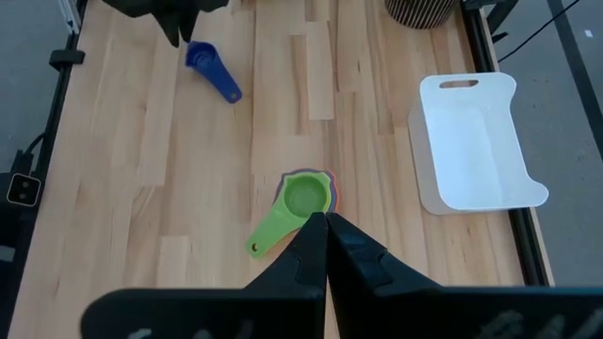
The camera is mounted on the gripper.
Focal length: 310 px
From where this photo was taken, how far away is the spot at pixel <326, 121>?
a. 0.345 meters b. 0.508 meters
b.
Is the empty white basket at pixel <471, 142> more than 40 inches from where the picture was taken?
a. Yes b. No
b.
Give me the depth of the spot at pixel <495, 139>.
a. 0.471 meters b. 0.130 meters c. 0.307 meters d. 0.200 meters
a.
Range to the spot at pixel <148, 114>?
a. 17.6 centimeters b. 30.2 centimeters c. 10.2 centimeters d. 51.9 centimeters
d.
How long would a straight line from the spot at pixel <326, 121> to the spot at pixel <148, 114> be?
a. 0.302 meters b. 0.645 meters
a.
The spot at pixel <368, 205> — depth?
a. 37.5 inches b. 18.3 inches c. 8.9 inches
b.
